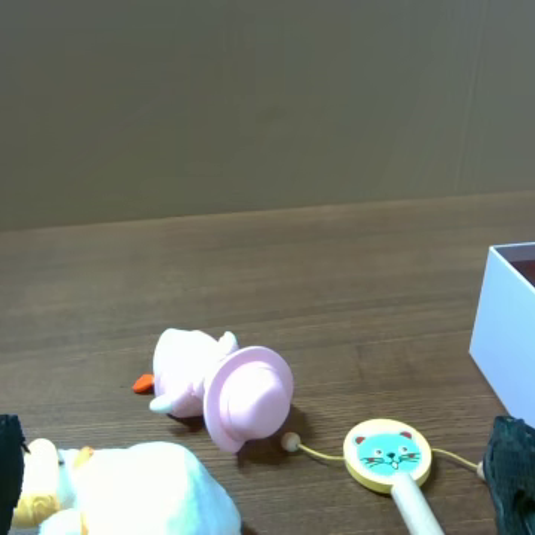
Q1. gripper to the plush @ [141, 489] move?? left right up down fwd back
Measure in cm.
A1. 5.0 centimeters to the left / 10.7 centimeters down / 7.5 centimeters forward.

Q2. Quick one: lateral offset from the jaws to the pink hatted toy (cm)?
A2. 2.1 centimeters to the left.

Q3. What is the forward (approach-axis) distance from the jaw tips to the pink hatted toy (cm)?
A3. 15.2 centimeters.

